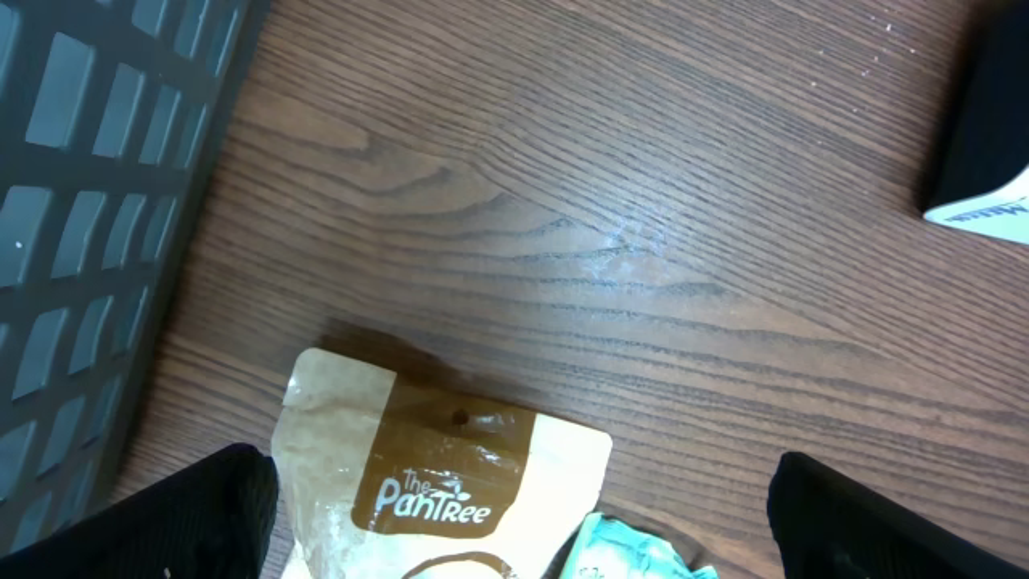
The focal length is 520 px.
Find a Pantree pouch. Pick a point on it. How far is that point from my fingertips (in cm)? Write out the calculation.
Where the fingertips would meet: at (511, 475), depth ≈ 9.5 cm
Pantree pouch: at (441, 481), depth ≈ 22.8 cm
Forward = object depth - fingertip depth = 22.8 - 9.5 = 13.3 cm
Right of the fingertips ≈ -3.2 cm
Down from the fingertips ≈ 5.0 cm
Distance = sqrt(forward^2 + right^2 + down^2) = sqrt(13.3^2 + (-3.2)^2 + 5.0^2) = 14.6 cm
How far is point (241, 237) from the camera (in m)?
0.24
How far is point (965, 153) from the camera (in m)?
0.24
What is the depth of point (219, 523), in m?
0.08
